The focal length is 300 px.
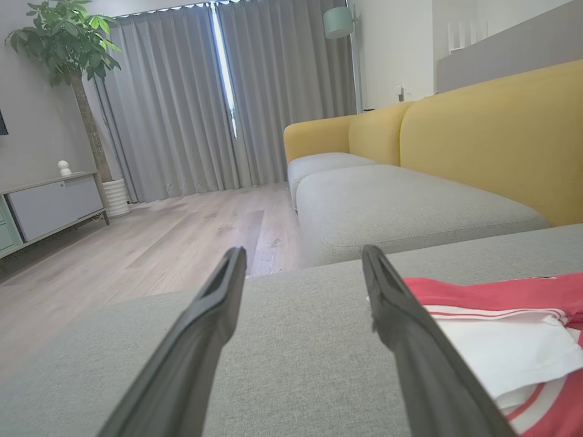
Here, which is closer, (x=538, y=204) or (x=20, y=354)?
(x=538, y=204)

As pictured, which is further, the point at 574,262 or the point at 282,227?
the point at 282,227

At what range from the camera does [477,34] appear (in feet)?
5.384

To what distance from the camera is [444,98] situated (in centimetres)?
120.1

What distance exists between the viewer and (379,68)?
2.605 m

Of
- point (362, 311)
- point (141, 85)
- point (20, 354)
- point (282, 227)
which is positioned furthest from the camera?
point (141, 85)

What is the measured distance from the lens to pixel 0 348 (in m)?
1.039

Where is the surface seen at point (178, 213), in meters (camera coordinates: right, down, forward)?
(-1.041, -0.046, 2.784)

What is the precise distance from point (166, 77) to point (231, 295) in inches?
154.98

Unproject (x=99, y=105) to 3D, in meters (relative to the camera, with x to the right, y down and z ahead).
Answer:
(-2.168, -1.277, 3.428)

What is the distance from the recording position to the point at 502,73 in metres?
1.197

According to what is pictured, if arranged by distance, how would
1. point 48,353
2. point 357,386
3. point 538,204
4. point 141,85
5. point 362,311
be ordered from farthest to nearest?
point 141,85, point 538,204, point 48,353, point 362,311, point 357,386

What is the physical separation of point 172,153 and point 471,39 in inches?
123.57

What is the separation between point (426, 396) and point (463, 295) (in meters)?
0.262

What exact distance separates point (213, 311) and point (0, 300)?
2.006m

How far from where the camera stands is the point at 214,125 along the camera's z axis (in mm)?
3548

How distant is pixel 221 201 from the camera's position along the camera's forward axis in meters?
3.026

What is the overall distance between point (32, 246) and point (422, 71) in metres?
3.139

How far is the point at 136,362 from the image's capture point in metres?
0.307

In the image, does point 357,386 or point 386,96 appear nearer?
point 357,386

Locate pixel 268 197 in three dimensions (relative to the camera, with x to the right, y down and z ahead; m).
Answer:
(-0.223, -0.200, 2.880)

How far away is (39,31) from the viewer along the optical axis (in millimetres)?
2388

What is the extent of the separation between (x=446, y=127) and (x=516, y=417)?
1178mm
